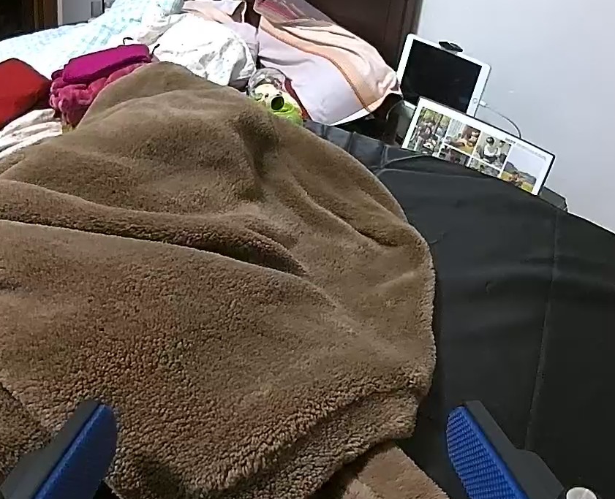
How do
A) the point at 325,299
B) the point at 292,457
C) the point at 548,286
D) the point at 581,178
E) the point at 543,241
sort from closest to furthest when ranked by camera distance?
the point at 292,457 < the point at 325,299 < the point at 548,286 < the point at 543,241 < the point at 581,178

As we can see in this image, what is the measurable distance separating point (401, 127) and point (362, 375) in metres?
0.89

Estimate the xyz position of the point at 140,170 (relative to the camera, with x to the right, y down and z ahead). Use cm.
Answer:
(-8.6, -4.2, 22.2)

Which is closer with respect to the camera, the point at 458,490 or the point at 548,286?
the point at 458,490

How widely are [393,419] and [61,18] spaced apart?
390.8 centimetres

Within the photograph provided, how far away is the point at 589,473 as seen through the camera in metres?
0.18

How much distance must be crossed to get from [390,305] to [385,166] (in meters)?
0.20

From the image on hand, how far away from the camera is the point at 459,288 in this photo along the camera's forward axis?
0.28 m

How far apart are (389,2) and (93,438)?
1217mm

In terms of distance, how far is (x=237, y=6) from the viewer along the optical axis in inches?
54.77

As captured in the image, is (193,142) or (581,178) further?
(581,178)

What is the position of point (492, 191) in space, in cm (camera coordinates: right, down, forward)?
(17.7, -5.8, 40.9)

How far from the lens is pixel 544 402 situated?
215 mm

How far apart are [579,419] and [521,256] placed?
148 mm

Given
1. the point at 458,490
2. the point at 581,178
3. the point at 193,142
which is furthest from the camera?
the point at 581,178

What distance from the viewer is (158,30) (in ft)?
4.00

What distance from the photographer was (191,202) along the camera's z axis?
0.762ft

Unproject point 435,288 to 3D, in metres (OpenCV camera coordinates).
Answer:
(0.081, 0.024, 0.277)

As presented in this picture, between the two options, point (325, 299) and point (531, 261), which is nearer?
point (325, 299)

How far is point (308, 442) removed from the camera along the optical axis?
5.75 inches

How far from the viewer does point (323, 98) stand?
97.5 cm

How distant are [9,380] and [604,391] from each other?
30.2cm

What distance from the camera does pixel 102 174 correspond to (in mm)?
207
